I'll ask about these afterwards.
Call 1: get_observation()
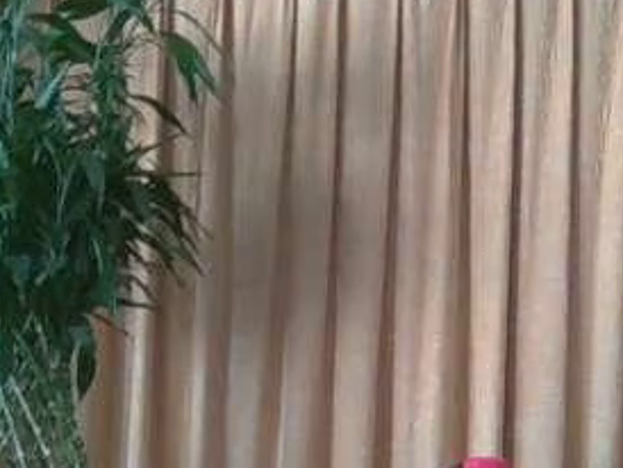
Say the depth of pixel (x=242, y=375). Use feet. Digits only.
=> 8.9
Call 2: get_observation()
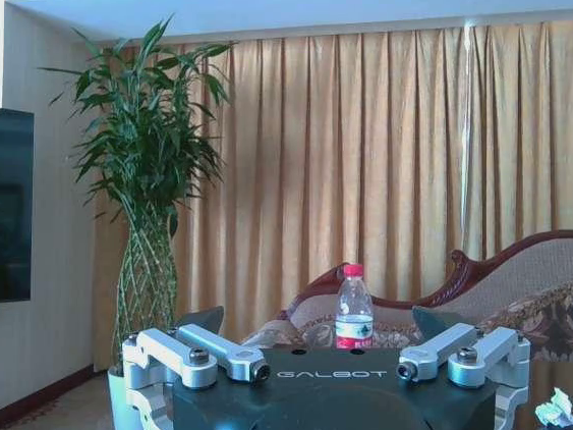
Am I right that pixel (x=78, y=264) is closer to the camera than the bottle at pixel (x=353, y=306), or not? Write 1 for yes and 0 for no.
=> 0
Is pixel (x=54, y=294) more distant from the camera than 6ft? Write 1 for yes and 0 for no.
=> 1
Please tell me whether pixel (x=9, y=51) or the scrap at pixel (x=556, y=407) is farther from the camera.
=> pixel (x=9, y=51)
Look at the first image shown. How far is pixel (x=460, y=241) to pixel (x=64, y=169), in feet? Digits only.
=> 3.8
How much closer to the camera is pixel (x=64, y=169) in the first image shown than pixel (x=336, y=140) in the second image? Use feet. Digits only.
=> 1.9
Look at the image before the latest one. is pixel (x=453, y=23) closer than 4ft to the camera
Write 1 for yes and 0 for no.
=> 0
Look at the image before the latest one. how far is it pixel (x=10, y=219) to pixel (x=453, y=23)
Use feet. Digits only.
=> 4.7
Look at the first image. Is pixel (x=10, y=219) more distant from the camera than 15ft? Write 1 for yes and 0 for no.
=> 0
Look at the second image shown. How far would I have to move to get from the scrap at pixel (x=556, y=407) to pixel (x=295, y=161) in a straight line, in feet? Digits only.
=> 7.4
